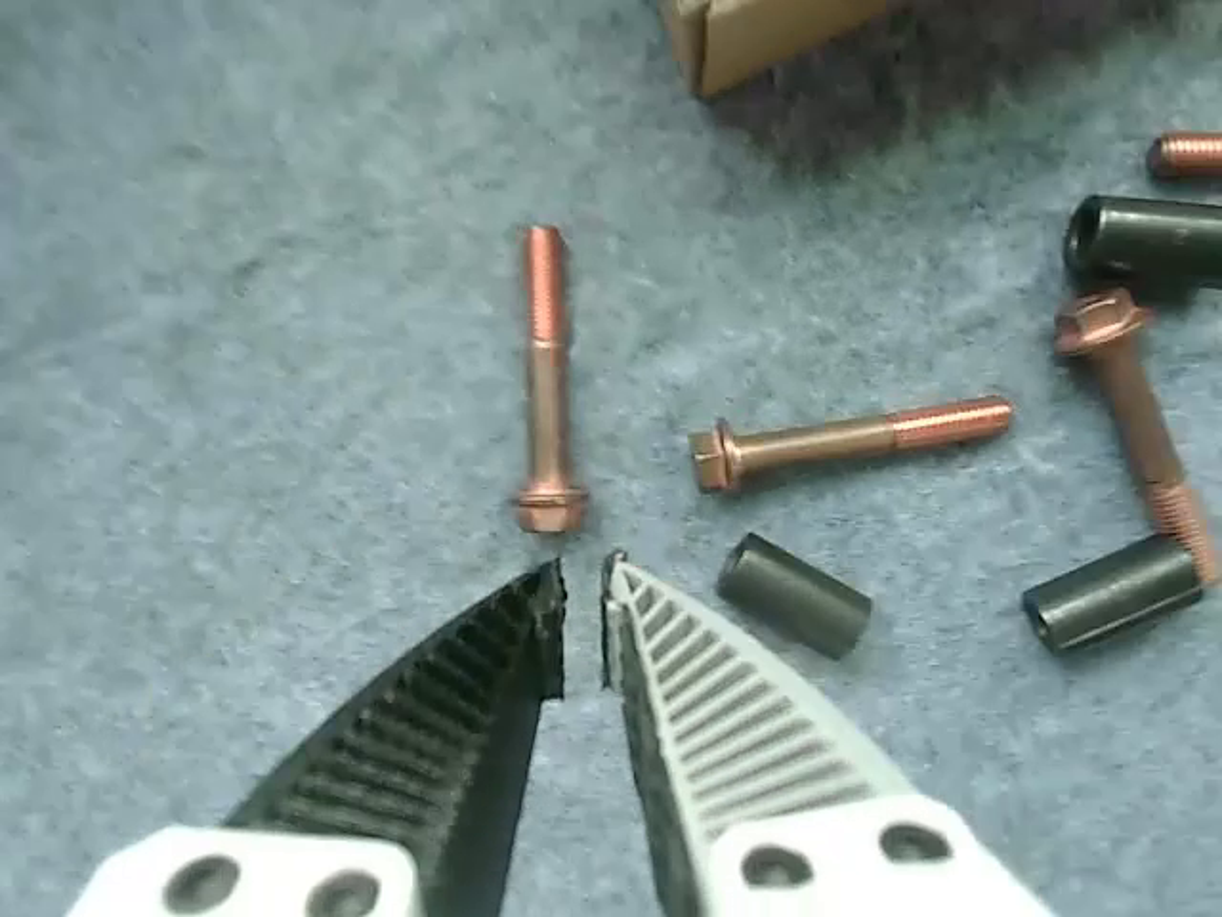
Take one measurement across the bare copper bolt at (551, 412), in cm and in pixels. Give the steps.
Physical size ≈ 7.2 cm
Edges: (551, 226), (551, 532)
Apparent size = 532 - 226 = 306 px
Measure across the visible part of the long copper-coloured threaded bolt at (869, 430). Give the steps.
Physical size ≈ 7.5 cm
Edges: (694, 460), (1012, 407)
Apparent size = √((1012 - 694)² + (460 - 407)²) = 322 px
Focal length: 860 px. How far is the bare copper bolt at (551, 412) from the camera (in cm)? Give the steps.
Distance from the camera = focal length × physical size / apparent size = 860 × 7.2 / 306 = 20.2 cm
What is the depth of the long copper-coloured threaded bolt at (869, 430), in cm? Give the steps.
Distance from the camera = focal length × physical size / apparent size = 860 × 7.5 / 322 = 20.0 cm
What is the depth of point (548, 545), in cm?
21.9
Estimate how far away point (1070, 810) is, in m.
0.219
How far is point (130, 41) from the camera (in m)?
0.215
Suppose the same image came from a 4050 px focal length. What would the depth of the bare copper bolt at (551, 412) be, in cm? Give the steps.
Distance from the camera = focal length × physical size / apparent size = 4050 × 7.2 / 306 = 95.3 cm
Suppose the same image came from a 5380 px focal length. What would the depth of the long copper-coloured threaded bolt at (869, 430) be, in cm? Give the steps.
Distance from the camera = focal length × physical size / apparent size = 5380 × 7.5 / 322 = 125.3 cm
